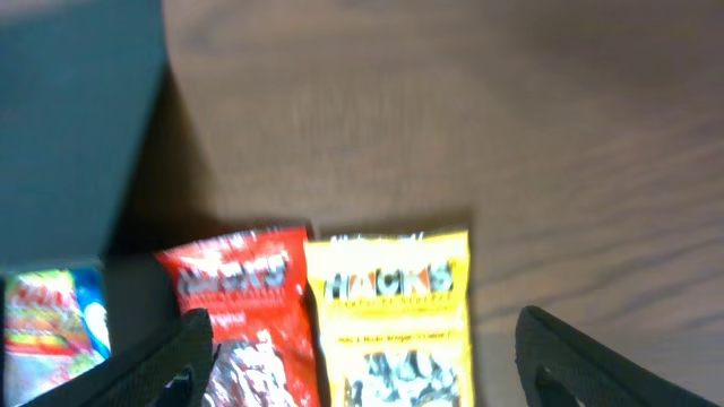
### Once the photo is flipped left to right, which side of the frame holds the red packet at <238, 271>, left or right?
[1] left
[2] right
2

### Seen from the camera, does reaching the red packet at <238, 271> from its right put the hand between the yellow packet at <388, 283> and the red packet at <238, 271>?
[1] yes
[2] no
1

